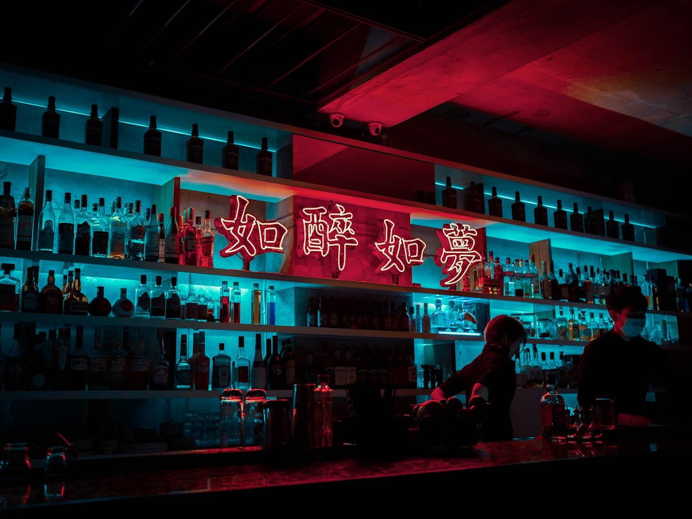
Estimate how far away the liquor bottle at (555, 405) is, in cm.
270.3
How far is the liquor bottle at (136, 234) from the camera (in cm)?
343.4
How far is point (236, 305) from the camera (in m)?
3.760
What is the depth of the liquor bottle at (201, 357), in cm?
349.4
